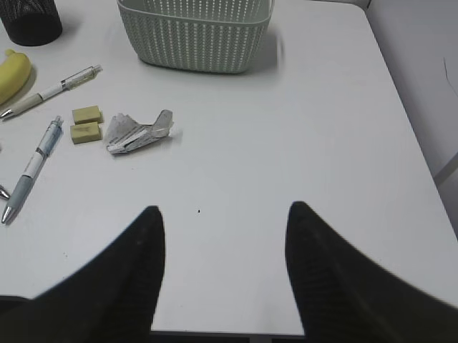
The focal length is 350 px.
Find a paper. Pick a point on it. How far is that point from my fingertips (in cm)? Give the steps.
Where the fingertips would meet: pixel (227, 231), depth ≈ 12.1 cm
Paper: pixel (137, 132), depth ≈ 40.7 cm
Forward = object depth - fingertip depth = 40.7 - 12.1 = 28.6 cm
Right of the fingertips ≈ -10.7 cm
Down from the fingertips ≈ -5.5 cm
Distance = √(forward² + right² + down²) = √(28.6² + (-10.7)² + (-5.5)²) = 31.0 cm
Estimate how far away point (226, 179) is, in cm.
39.9
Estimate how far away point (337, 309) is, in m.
0.07
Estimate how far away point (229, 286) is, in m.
0.33
